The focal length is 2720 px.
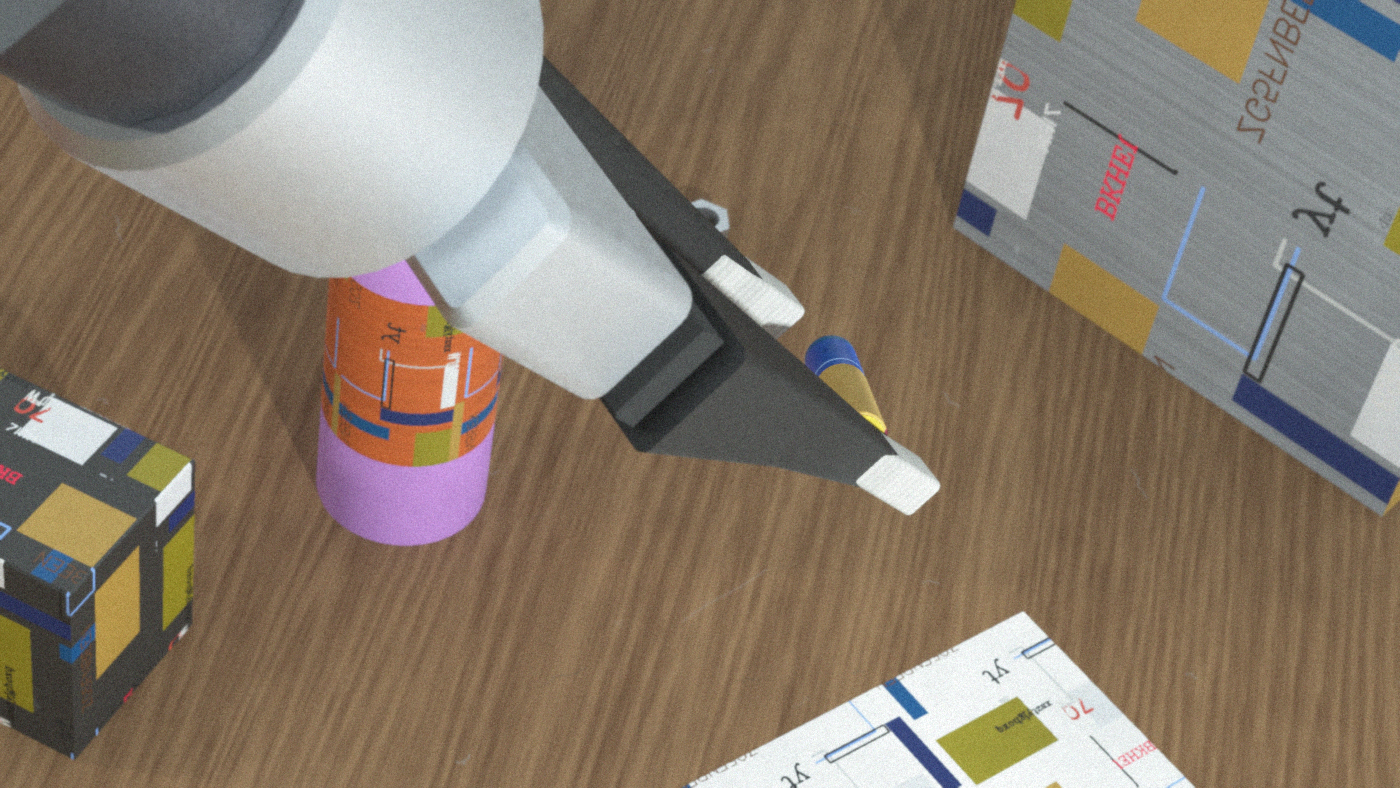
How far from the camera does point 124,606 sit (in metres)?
0.846

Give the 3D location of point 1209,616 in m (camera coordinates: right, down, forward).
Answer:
(0.183, 0.080, 0.976)

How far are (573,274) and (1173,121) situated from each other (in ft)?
2.131

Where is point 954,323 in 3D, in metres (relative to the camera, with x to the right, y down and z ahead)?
(0.100, -0.028, 1.067)

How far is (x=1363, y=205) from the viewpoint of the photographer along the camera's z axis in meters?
0.961

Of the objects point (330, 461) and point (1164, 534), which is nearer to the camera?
point (330, 461)

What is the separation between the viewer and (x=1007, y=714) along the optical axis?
0.929 metres

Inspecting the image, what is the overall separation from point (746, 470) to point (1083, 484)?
128mm

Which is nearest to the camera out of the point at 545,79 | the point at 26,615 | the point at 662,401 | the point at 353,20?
the point at 353,20

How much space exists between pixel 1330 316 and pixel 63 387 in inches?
18.10

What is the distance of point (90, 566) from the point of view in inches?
32.01

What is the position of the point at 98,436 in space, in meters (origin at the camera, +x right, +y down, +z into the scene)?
(-0.188, 0.013, 0.850)

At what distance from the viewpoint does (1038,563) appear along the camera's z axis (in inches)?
38.66

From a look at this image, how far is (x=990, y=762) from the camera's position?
2.997 feet

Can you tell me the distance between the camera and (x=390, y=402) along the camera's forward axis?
89.5 centimetres

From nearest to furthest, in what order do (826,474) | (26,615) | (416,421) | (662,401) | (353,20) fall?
(353,20), (662,401), (826,474), (26,615), (416,421)

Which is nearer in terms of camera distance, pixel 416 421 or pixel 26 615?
pixel 26 615

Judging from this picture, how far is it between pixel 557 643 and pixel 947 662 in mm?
136

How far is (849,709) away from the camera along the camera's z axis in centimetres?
92.1

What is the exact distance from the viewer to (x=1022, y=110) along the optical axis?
3.446 feet

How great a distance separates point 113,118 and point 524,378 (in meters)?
0.660

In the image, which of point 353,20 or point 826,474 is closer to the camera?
point 353,20

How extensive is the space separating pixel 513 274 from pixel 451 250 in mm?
11
